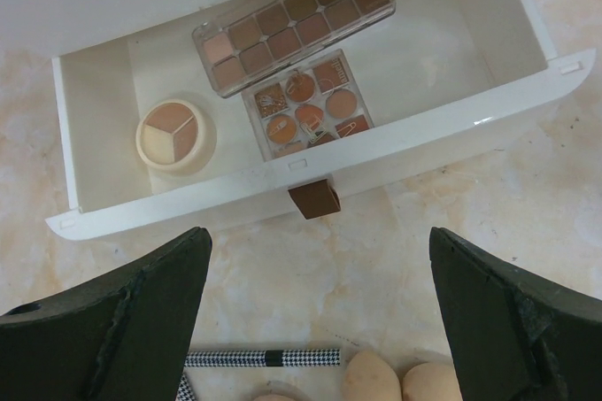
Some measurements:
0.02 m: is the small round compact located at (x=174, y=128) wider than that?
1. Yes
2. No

1

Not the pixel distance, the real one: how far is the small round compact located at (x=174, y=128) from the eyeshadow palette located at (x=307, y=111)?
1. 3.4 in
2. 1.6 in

1

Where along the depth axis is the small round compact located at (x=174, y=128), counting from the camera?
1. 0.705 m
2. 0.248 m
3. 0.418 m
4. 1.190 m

2

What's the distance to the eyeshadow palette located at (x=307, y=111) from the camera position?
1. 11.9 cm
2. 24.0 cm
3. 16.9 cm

2

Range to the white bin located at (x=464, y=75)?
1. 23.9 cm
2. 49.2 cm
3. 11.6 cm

1

